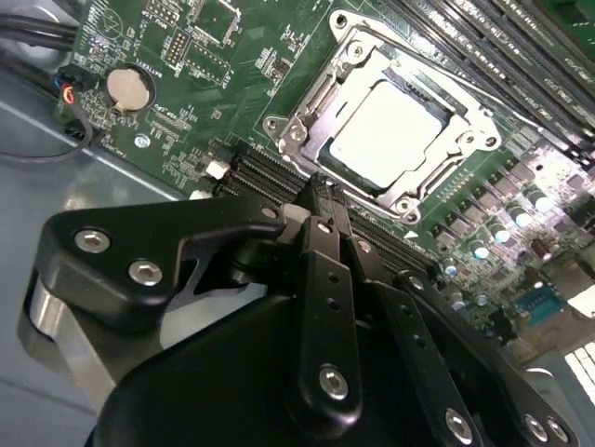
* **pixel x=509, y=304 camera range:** 24.3cm
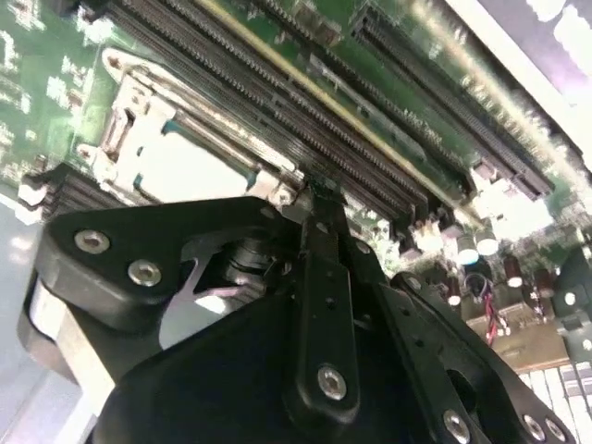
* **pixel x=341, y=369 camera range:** 6.6cm
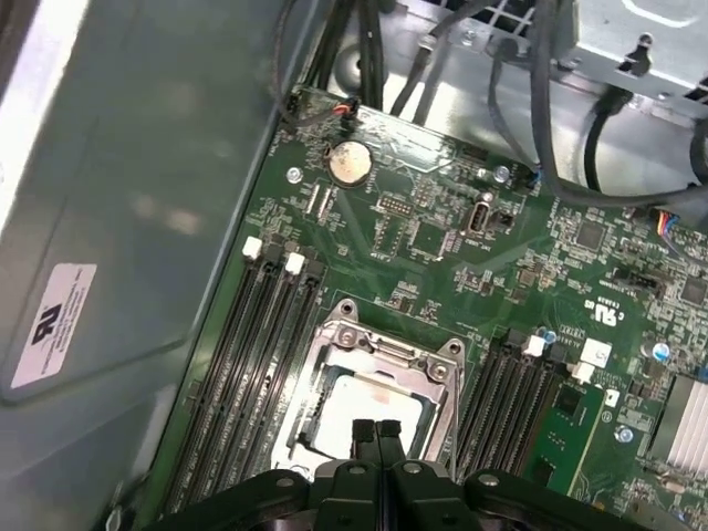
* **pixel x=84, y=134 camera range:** 8.9cm
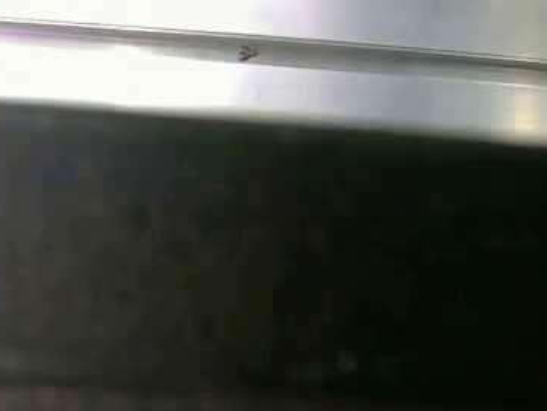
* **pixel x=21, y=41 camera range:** 20.5cm
